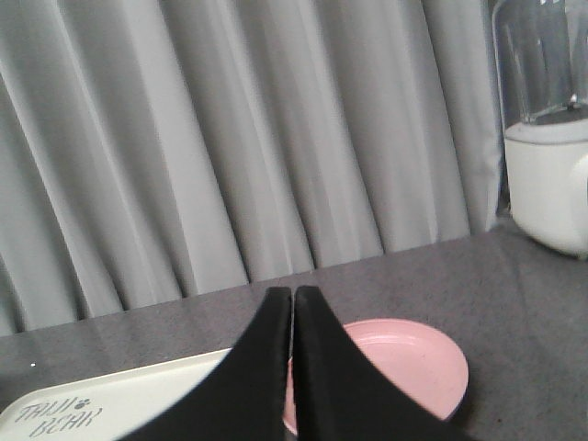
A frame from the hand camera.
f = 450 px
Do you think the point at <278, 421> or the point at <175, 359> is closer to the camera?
That's the point at <278, 421>.
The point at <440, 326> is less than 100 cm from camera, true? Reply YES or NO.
YES
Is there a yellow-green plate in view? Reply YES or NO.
NO
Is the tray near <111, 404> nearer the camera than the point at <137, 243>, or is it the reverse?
The closer one is the tray near <111, 404>.
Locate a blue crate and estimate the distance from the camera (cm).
The camera can't see the blue crate from here.
